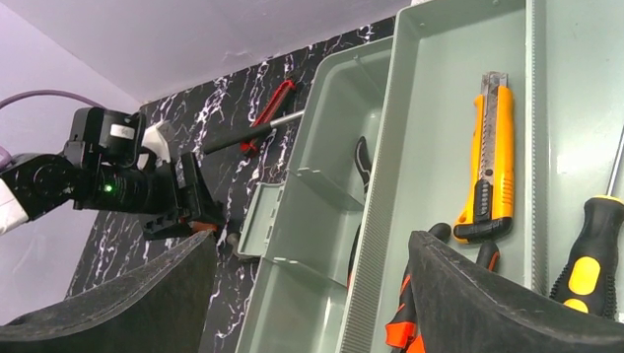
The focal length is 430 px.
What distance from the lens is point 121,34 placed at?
82.6cm

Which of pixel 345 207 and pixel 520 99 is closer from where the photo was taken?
pixel 520 99

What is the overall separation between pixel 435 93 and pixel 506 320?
339 millimetres

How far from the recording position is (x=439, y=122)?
14.55 inches

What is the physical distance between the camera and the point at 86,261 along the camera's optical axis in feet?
2.70

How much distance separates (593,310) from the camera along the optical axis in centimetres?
17.4

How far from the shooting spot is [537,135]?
22.1 cm

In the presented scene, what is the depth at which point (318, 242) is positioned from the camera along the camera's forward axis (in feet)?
1.62

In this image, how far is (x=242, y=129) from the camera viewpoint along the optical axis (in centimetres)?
71.5

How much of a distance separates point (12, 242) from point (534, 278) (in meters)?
0.88

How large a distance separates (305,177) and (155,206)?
18.7 cm

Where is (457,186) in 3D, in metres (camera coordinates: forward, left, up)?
(0.329, -0.113, -0.008)

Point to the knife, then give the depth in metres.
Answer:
(487, 162), 0.310 metres

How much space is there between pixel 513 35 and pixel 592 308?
264 millimetres

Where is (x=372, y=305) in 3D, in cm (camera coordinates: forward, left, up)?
(32.0, -4.5, -9.7)

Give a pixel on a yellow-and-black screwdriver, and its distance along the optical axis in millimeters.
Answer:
[602,215], 195 millimeters

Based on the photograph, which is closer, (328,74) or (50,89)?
(328,74)

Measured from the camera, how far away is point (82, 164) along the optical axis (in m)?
0.45

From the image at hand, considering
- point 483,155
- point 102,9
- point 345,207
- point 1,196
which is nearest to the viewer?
point 483,155
